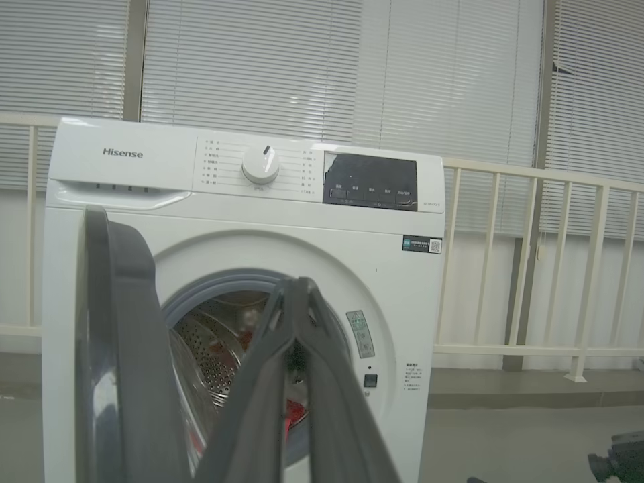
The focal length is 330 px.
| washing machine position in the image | (x=240, y=221) |
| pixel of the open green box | Can't see any open green box |
